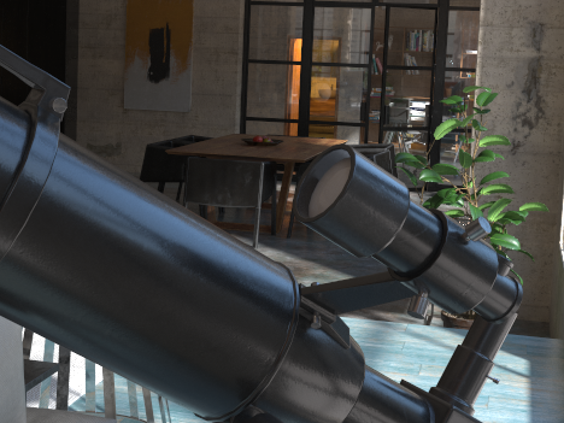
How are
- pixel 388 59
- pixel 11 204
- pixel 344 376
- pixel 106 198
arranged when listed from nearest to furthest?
pixel 11 204, pixel 106 198, pixel 344 376, pixel 388 59

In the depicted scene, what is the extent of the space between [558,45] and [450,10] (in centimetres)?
668

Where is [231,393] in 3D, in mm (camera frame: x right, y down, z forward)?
(-27, 97, 572)

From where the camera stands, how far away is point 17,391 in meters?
2.27

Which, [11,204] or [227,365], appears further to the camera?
[227,365]

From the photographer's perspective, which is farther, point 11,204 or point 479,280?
point 479,280

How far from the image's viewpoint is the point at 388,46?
1307cm

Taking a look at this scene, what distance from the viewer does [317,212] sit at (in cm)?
54

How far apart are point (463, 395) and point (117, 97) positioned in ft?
45.4

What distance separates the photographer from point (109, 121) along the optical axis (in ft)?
46.9

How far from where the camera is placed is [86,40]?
14.2 m

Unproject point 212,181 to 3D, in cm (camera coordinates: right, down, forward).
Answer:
(-61, -26, 930)

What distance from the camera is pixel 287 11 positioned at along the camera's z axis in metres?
13.8

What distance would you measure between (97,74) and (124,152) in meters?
1.12

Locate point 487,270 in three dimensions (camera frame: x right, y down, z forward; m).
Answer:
(0.11, 0.03, 0.56)

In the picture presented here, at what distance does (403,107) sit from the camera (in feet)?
43.7

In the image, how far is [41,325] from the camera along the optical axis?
53cm

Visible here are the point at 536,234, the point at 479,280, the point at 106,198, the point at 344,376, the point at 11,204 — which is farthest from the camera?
the point at 536,234

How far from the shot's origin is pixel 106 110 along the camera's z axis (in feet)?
46.8

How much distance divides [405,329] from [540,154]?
2.50m

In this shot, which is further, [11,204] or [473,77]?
[473,77]

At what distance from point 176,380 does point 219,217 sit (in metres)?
10.3

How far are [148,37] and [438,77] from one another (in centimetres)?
379
